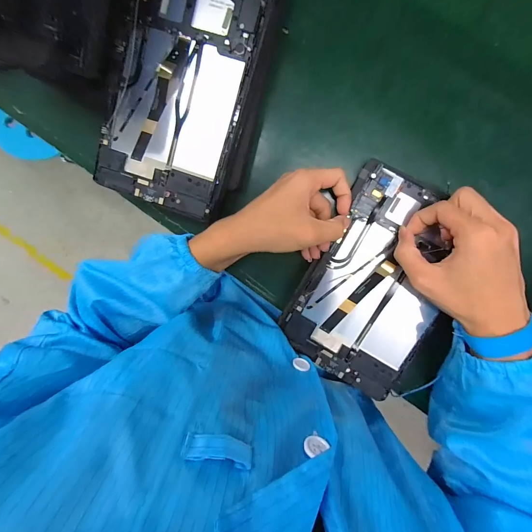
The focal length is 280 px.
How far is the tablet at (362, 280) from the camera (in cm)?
32.3
